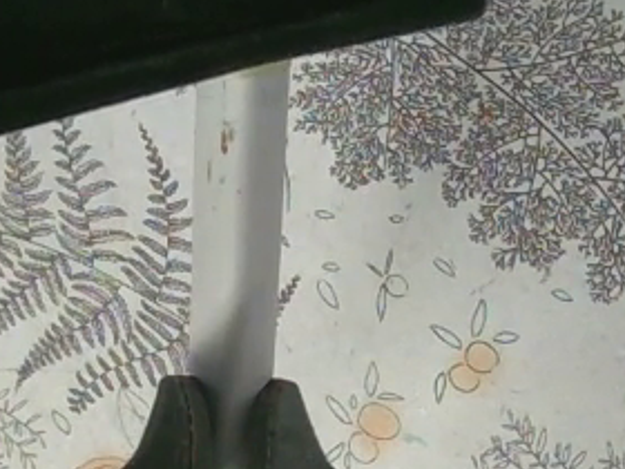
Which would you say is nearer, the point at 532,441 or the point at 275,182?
the point at 275,182

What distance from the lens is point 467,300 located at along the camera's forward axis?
279 millimetres

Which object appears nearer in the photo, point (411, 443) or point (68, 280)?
point (411, 443)

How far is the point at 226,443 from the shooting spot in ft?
0.359

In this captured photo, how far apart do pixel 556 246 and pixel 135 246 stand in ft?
0.423

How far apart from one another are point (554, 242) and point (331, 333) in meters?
0.070

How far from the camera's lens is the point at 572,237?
269 mm

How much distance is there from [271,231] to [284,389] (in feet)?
0.073

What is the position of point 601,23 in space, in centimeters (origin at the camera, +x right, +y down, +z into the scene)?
(7.5, -5.5, 26.1)

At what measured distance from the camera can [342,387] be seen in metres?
0.292

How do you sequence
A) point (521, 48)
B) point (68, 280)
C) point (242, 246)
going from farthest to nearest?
point (68, 280), point (521, 48), point (242, 246)

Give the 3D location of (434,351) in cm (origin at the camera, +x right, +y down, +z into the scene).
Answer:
(3.5, 3.4, 28.3)

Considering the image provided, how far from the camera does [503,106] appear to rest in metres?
0.270

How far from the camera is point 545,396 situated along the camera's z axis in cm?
27.5

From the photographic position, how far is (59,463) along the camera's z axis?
324 millimetres

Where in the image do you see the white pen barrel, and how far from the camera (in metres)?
[244,226], 0.132 metres

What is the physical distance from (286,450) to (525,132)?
18.1 cm

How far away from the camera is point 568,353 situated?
10.71 inches
